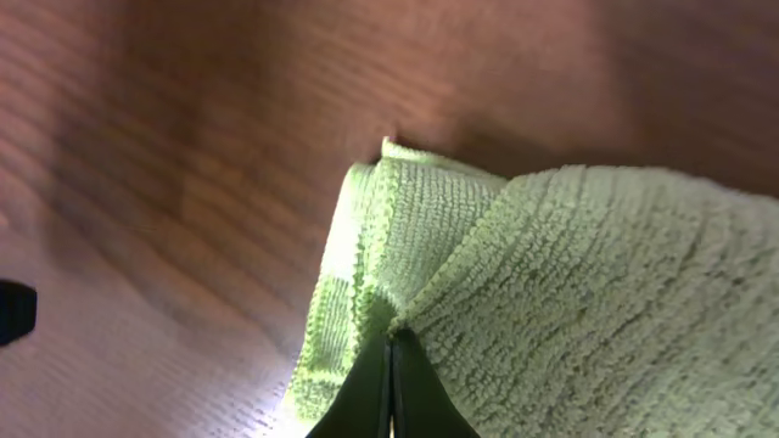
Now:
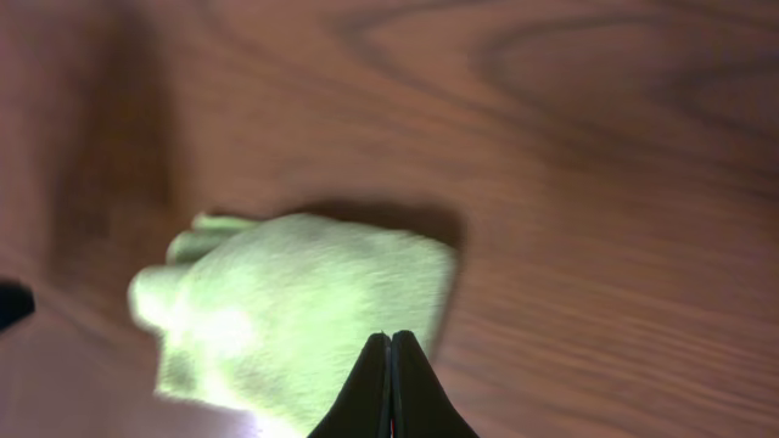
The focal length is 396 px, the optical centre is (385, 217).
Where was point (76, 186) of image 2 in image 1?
[170, 55]
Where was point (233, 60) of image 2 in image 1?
out of view
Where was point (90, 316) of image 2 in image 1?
[163, 267]
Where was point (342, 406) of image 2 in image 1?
on the gripper
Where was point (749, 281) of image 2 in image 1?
out of view
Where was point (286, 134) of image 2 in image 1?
[554, 35]
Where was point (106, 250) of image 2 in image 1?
[206, 166]
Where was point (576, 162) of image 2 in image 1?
out of view
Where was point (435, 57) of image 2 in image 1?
out of view
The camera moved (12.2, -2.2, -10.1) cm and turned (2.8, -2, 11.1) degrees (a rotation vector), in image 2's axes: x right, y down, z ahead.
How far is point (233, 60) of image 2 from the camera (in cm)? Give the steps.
Same point in image 1: out of view, so can't triangulate
Depth ≈ 26.5 cm
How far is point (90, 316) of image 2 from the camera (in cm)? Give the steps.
Same point in image 1: (163, 267)
Lens distortion: small
Corrected for the turn = (163, 267) rotated by (-2.8, 2, -11.1) degrees = (194, 326)
Shift in x = 194 - 90 = 104 px
Pixels from centre = 194 - 385 = -191 px
Depth = (focal length × move right - pixels from centre × move ahead) / shift = (396 × 12.2 - (-191) × (-10.1)) / 104 = (4831.2 - 1929.1) / 104 = 2902.1 / 104 = 27.9 cm
